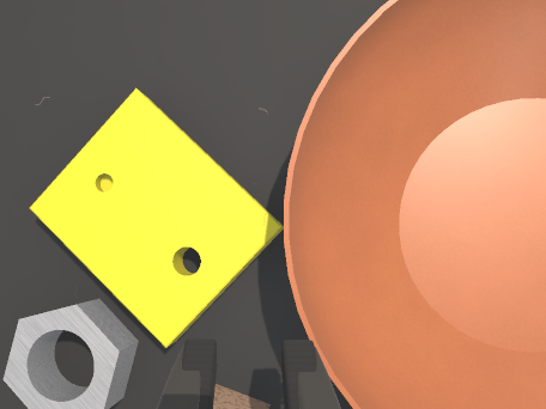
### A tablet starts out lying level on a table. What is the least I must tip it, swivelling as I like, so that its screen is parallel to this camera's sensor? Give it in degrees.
6 deg

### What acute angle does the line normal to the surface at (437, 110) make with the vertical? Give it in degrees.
37 deg

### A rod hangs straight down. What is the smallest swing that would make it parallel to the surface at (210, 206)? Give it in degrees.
90 deg

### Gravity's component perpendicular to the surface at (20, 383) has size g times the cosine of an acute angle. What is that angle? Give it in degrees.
0 deg

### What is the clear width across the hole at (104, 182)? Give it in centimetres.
0.7cm

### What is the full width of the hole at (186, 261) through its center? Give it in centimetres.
1.0cm

